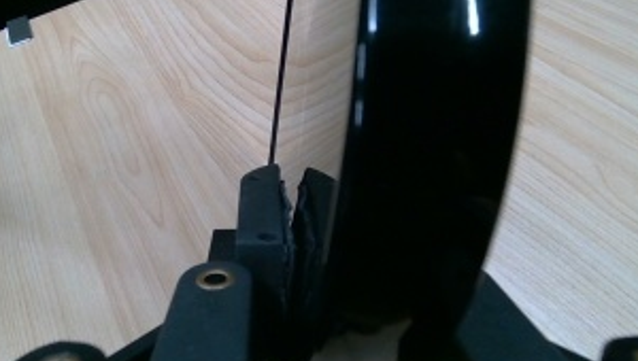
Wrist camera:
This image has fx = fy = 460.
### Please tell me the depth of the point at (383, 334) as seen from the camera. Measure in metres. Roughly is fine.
0.06

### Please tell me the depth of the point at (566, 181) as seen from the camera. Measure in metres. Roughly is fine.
0.27

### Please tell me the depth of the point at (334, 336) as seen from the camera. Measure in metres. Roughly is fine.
0.06

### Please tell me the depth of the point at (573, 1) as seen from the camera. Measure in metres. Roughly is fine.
0.39

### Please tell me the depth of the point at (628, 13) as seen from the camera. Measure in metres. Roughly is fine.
0.37

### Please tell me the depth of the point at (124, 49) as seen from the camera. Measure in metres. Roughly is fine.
0.39

